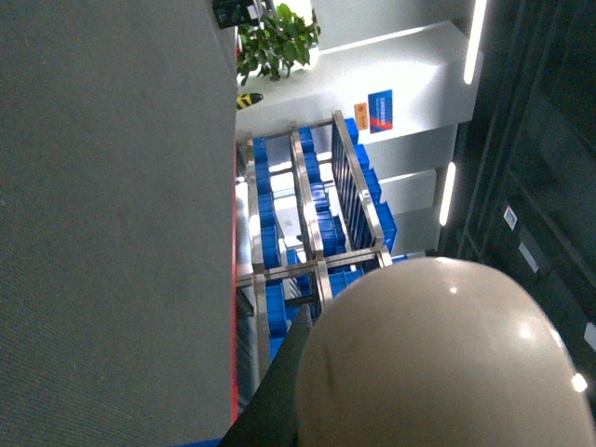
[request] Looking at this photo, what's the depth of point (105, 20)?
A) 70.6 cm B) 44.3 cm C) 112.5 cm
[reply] B
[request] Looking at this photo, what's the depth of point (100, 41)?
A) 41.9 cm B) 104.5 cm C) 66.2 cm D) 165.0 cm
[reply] A
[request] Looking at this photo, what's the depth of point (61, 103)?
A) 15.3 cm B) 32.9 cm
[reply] B
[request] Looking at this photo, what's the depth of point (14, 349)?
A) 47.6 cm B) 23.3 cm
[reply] B
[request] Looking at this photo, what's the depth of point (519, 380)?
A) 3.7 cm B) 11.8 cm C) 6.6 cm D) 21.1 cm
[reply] C
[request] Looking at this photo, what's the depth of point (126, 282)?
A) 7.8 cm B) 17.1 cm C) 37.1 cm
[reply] C
